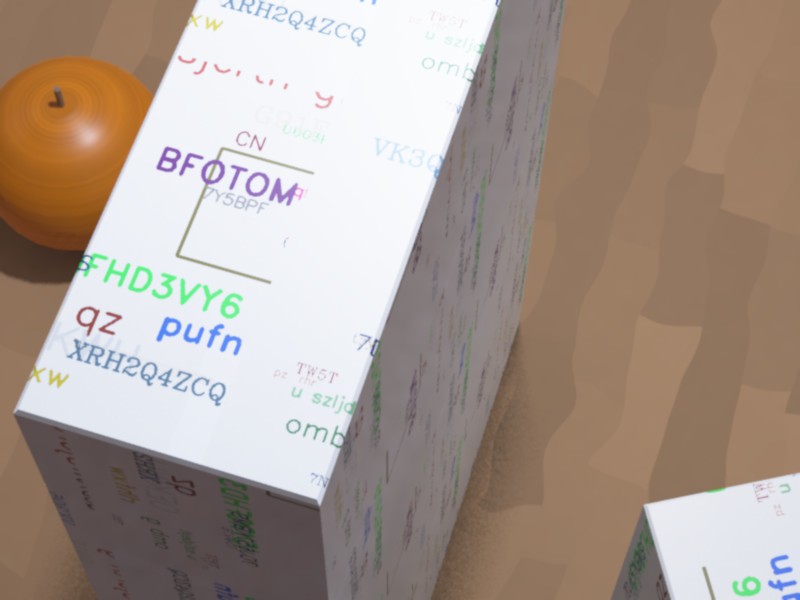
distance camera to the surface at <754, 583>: 44 cm
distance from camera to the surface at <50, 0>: 75 cm
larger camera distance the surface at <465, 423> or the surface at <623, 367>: the surface at <623, 367>
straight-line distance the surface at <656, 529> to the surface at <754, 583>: 3 cm
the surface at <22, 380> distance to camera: 67 cm
